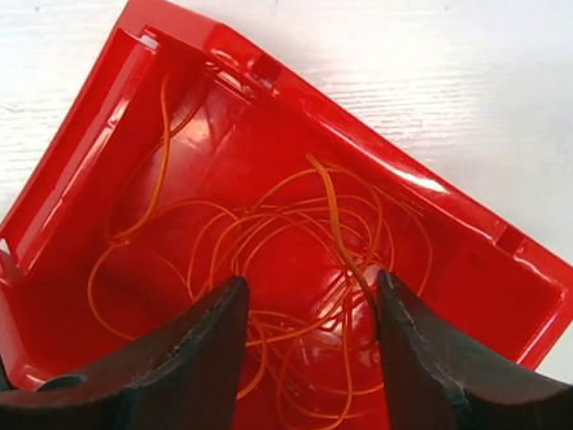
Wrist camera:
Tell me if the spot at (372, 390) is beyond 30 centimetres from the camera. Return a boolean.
false
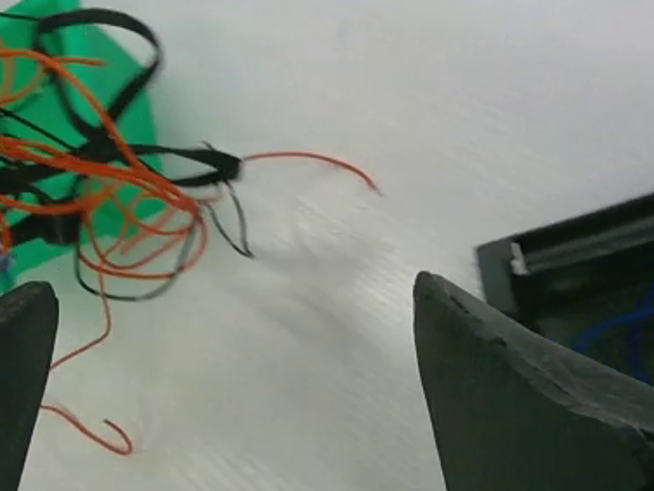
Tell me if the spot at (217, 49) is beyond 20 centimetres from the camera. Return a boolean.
true
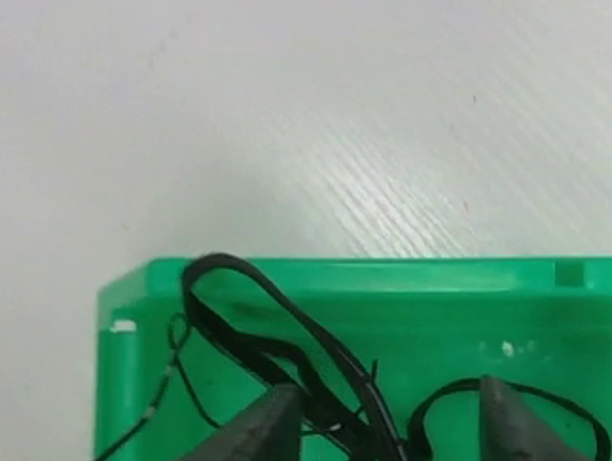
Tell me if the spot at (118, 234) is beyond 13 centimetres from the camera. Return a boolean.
true
